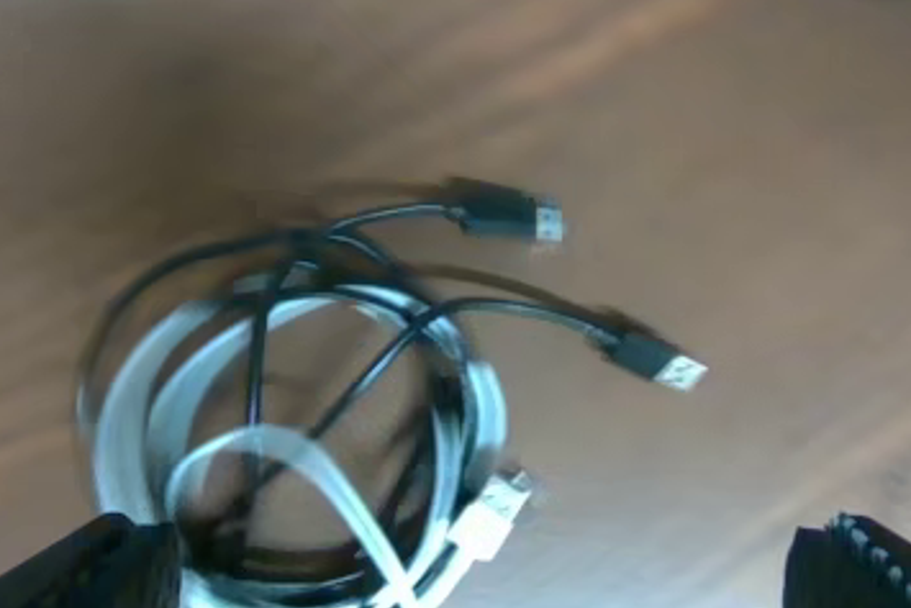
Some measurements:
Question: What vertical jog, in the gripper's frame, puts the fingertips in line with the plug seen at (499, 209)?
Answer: down: 4.4 centimeters

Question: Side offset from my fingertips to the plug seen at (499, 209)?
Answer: right: 0.5 centimeters

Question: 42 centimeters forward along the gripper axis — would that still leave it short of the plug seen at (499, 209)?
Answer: no

